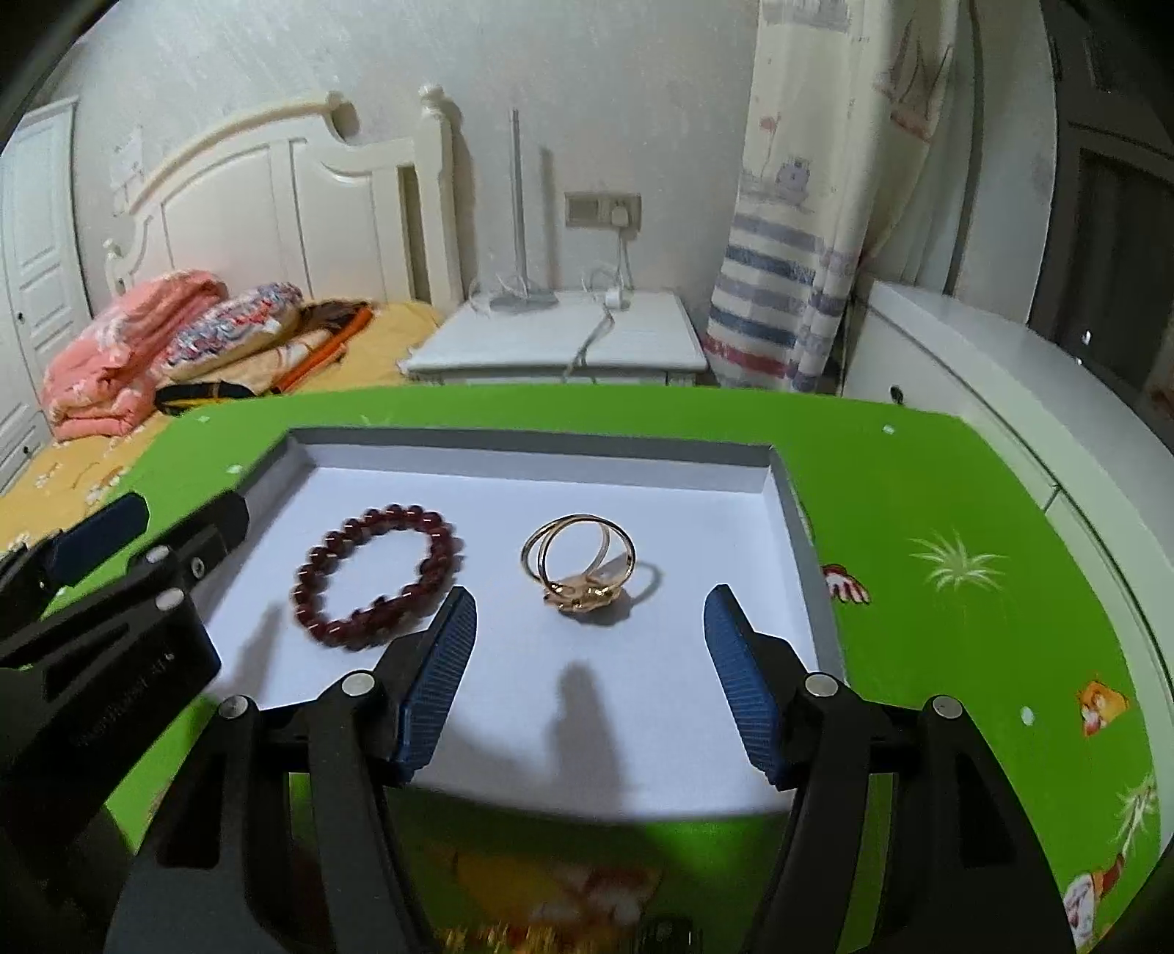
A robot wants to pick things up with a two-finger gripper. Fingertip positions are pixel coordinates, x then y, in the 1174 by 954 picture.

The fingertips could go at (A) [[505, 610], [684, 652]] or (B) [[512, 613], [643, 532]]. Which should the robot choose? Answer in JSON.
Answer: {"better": "B", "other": "slips"}

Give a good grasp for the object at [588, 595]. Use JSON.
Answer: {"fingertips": [[533, 520], [632, 634]]}

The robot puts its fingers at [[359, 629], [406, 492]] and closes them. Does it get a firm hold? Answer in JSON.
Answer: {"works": false, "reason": "finger_hits_object"}

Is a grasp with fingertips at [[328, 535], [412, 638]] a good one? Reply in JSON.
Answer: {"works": true}

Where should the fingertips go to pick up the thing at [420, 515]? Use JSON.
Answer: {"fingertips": [[338, 526], [423, 634]]}

